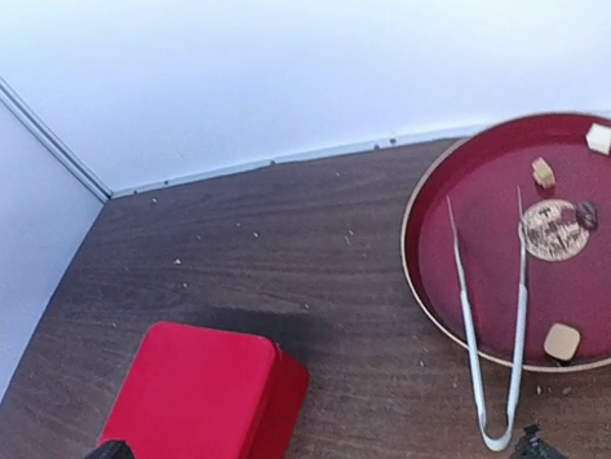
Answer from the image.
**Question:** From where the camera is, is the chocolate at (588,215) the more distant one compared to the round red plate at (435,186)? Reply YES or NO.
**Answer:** NO

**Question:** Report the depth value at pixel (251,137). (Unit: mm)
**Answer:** Approx. 691mm

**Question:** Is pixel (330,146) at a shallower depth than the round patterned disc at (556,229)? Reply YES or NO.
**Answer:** NO

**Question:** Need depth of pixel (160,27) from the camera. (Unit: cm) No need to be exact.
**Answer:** Approx. 56cm

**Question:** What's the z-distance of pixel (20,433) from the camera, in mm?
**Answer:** Approx. 567mm

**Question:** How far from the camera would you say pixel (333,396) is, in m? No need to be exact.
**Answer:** Approx. 0.38m

